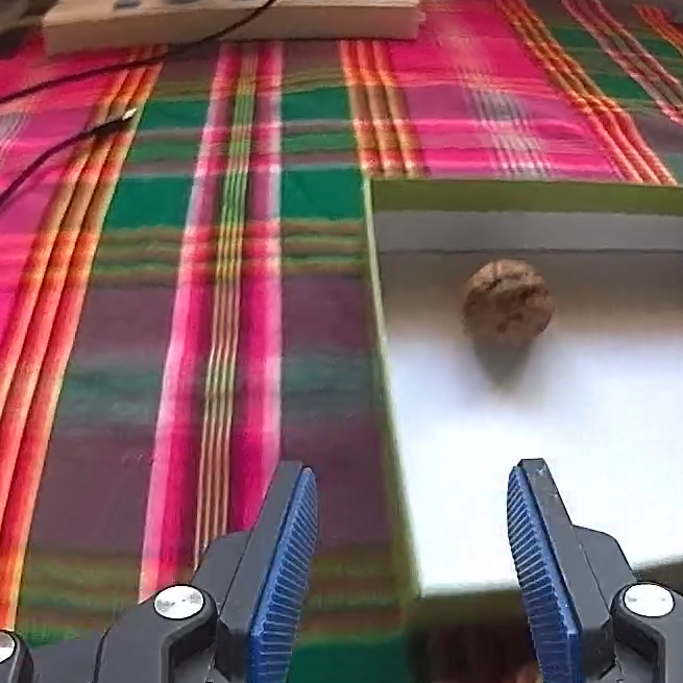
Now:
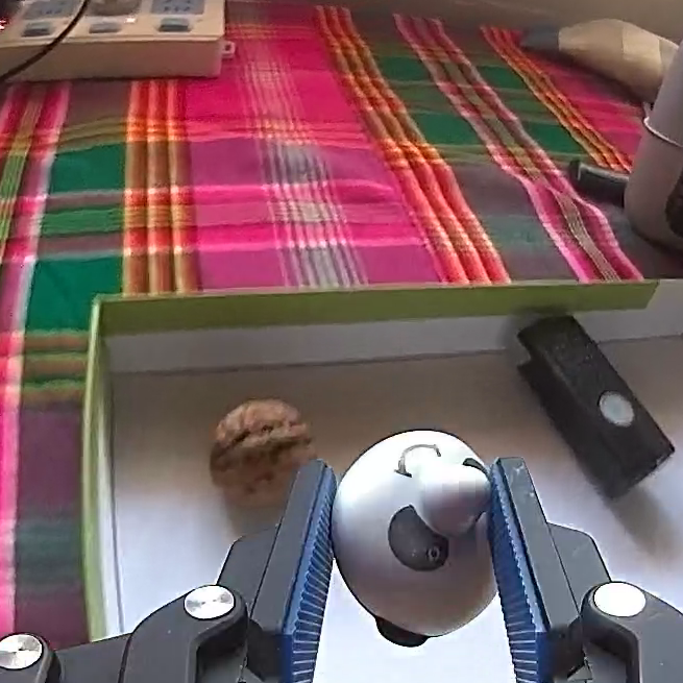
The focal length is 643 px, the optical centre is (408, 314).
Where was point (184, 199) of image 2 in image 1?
[407, 129]
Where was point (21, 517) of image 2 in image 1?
[286, 358]
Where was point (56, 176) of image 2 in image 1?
[287, 109]
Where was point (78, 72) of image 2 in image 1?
[286, 33]
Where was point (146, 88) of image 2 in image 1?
[353, 46]
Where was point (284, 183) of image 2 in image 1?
[490, 120]
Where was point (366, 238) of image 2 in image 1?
[566, 163]
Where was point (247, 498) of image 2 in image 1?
[498, 337]
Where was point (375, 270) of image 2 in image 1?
hidden
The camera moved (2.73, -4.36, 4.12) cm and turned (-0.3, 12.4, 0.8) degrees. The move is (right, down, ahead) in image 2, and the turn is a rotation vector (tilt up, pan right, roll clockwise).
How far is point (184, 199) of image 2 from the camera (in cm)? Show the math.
In image 1: (407, 129)
Lens distortion: too large to triangulate
Estimated depth ≈ 26.0 cm
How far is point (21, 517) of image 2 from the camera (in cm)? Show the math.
In image 1: (286, 358)
Lens distortion: too large to triangulate
Estimated depth ≈ 15.3 cm
